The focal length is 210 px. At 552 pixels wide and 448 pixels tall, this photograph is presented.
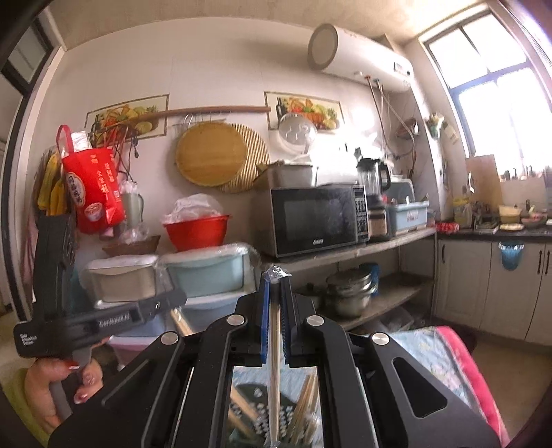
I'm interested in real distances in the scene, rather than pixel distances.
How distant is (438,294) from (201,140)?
180.2cm

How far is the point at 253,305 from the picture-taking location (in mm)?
88

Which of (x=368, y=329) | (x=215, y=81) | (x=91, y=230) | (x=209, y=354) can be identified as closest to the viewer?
(x=209, y=354)

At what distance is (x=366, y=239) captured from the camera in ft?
3.08

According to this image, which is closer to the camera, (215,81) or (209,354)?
(209,354)

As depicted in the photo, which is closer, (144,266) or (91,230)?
(144,266)

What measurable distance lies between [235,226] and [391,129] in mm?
1502

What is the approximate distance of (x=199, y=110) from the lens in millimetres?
1013

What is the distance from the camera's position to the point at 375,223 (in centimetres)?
96.5

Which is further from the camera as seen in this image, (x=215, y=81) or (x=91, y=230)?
(x=215, y=81)

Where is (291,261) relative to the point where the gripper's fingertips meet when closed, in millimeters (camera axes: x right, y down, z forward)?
(64, 93, 666)

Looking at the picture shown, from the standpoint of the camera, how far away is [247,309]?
8.6cm

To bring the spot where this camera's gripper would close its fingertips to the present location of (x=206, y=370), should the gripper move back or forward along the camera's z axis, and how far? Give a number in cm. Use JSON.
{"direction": "back", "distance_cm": 8.0}

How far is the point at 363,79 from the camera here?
121.5 cm

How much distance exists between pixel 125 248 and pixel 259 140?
0.88 metres

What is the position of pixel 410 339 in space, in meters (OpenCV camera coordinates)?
(0.395, 0.327, 0.456)

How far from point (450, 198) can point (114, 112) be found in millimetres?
2588

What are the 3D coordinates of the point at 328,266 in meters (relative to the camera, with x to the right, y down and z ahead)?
(0.333, 0.244, 1.253)

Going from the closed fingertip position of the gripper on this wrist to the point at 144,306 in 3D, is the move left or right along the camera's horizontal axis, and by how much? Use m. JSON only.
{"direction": "left", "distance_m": 0.100}

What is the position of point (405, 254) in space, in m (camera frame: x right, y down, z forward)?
(1.019, 0.218, 1.408)

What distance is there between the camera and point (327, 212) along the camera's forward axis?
2.843 ft

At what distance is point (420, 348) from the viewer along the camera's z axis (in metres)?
0.40

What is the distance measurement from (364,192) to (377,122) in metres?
0.97

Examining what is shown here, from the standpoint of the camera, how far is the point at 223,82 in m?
1.07

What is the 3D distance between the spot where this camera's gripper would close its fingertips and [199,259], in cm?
63.0

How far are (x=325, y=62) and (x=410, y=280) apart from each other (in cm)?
162.3

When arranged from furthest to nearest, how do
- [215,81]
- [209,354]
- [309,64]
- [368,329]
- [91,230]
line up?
[309,64], [215,81], [368,329], [91,230], [209,354]
